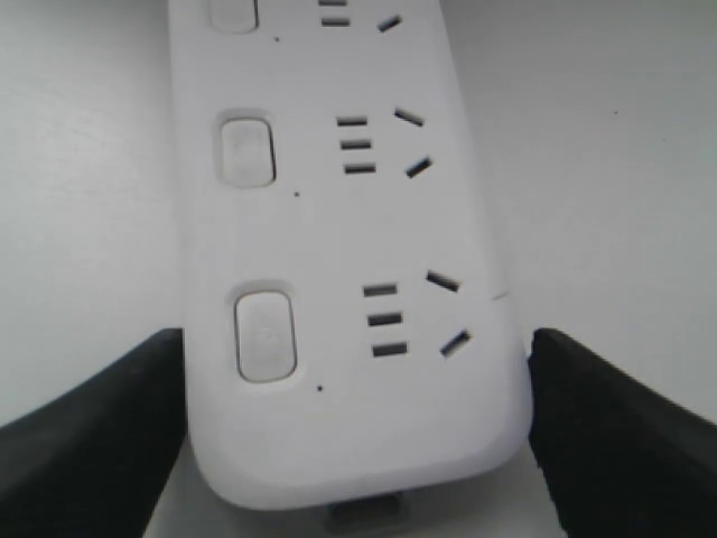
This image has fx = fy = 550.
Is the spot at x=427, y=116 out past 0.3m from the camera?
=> no
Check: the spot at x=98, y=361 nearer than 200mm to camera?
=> yes
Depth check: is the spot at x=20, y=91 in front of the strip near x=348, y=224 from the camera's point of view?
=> no
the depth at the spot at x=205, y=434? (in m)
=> 0.103m
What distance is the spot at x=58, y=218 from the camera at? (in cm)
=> 14.0cm
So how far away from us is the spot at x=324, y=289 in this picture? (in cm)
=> 11.3cm
